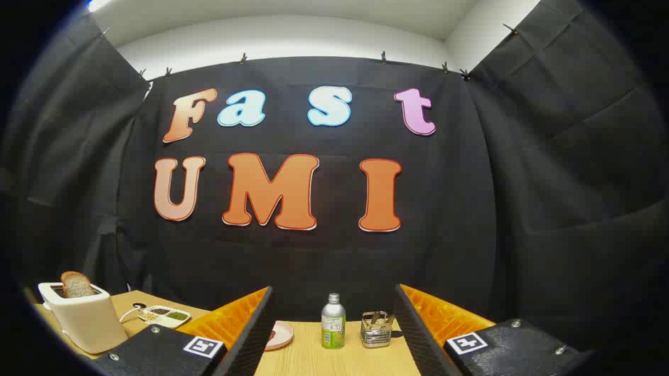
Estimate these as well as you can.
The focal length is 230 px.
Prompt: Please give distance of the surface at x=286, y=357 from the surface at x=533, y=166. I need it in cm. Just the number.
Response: 103.9

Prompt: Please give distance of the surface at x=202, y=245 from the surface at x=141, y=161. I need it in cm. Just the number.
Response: 63.8

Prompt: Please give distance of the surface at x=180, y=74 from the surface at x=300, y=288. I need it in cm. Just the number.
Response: 149.8

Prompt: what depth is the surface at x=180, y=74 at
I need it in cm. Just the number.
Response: 104.0

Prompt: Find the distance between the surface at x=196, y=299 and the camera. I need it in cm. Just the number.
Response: 76.4

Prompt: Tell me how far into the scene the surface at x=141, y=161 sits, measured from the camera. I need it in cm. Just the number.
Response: 89.7

